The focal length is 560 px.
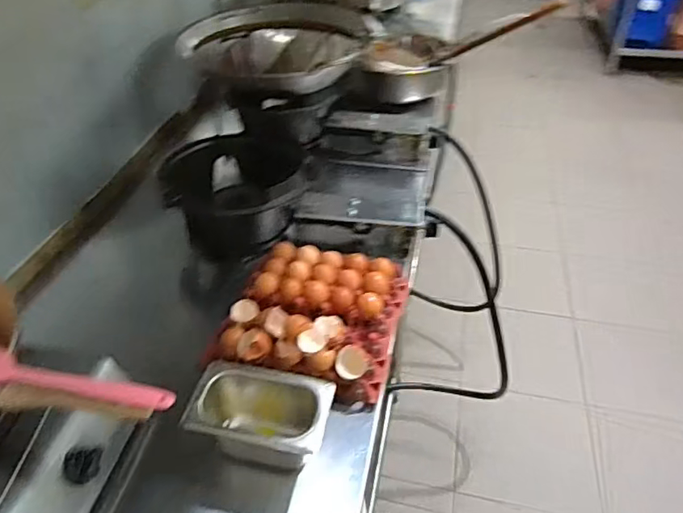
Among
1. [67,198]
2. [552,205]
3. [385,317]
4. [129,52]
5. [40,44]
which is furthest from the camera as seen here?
[552,205]

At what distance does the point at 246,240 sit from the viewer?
113.9 centimetres

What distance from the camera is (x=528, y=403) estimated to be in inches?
70.99

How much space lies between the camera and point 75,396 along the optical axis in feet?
1.902

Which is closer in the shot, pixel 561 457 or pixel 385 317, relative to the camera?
pixel 385 317

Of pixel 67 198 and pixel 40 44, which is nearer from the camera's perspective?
pixel 40 44

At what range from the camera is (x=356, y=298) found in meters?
0.930

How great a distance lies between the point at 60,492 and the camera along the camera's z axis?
643 mm

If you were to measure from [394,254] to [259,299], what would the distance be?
319 millimetres

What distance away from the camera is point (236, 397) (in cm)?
77.7

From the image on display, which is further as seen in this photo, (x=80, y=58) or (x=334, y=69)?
(x=334, y=69)

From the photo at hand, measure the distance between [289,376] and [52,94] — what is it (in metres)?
0.773

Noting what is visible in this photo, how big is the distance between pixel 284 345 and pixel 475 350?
4.310 feet

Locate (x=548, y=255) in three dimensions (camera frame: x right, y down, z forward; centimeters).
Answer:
(81.5, -0.5, 227.2)

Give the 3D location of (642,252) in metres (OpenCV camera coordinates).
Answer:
(1.294, -0.019, 2.511)

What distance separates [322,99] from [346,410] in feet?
2.714

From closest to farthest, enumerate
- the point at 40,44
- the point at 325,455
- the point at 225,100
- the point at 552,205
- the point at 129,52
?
the point at 325,455
the point at 40,44
the point at 129,52
the point at 225,100
the point at 552,205

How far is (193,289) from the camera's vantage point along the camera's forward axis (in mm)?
1206

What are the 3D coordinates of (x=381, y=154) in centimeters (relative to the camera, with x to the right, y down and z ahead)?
(10.2, -25.8, 143.3)

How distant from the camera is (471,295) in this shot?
1991 mm

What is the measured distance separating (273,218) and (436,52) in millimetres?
854

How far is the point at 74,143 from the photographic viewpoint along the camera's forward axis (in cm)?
114.1

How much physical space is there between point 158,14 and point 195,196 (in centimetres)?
53.3
